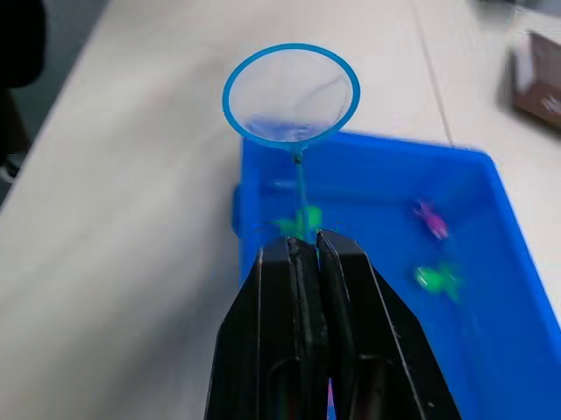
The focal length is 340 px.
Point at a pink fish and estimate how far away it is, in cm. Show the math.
Location: (436, 225)
Endpoints: (419, 204), (446, 238)
Apparent size = √((446 - 419)² + (238 - 204)²) = 43 px
Real size ≈ 3.5 cm
Distance from the camera = focal length × real size / apparent size = 340 × 3.5 / 43 = 27.7 cm
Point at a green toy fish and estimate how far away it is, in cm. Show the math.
Location: (439, 280)
Endpoints: (415, 270), (460, 286)
Apparent size = √((460 - 415)² + (286 - 270)²) = 48 px
Real size ≈ 3.6 cm
Distance from the camera = focal length × real size / apparent size = 340 × 3.6 / 48 = 25.5 cm
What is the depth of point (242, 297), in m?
0.066
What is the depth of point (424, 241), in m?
0.279
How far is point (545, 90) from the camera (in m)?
0.411
